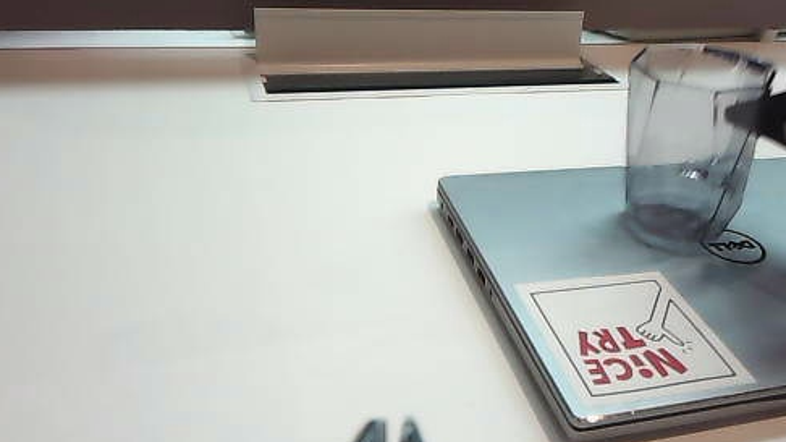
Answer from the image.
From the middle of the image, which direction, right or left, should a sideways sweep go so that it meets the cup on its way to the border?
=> right
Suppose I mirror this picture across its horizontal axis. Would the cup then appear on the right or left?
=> right
